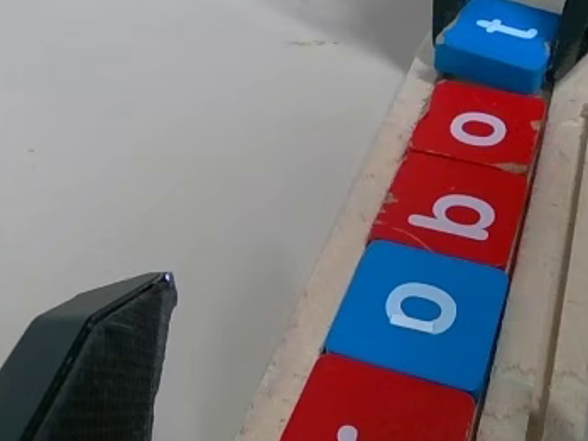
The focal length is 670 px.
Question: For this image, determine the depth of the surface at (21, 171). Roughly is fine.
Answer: 19 centimeters, roughly.

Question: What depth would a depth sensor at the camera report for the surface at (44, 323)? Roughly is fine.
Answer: About 8 centimeters.

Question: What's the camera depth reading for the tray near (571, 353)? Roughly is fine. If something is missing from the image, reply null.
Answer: I'd say 13 centimeters.

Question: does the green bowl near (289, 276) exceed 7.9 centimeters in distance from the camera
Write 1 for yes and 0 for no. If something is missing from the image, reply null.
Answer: null

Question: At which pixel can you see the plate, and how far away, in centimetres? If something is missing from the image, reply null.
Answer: null

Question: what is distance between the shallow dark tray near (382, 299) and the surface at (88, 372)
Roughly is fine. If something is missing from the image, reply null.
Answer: null

